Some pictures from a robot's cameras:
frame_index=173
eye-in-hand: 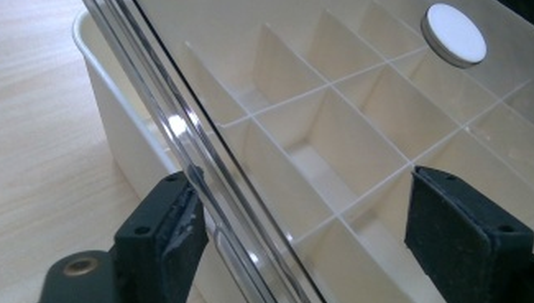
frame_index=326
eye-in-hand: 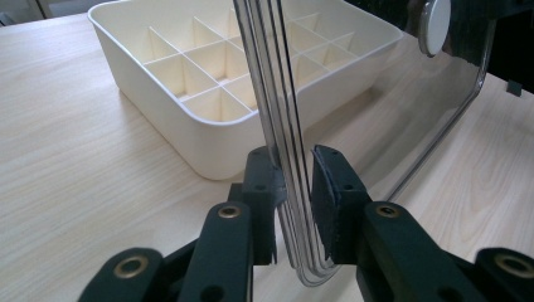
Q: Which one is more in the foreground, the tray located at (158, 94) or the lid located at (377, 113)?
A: the tray
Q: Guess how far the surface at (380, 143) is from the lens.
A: 31.2 cm
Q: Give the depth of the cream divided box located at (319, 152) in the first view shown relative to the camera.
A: 23.4 cm
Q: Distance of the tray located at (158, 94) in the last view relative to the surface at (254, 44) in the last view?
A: 15.7 cm
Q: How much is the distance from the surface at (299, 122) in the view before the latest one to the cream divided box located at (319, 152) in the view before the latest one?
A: 2.9 cm
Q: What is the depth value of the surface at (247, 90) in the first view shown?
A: 24.9 cm
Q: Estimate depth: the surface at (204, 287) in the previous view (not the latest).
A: 15.2 cm
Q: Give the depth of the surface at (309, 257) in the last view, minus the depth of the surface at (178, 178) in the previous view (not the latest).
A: 2.6 cm
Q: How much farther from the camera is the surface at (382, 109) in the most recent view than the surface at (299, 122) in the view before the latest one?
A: 13.5 cm
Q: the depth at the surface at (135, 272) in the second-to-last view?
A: 6.6 cm
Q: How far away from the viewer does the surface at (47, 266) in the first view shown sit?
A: 16.0 cm
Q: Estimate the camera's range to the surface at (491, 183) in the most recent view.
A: 29.6 cm
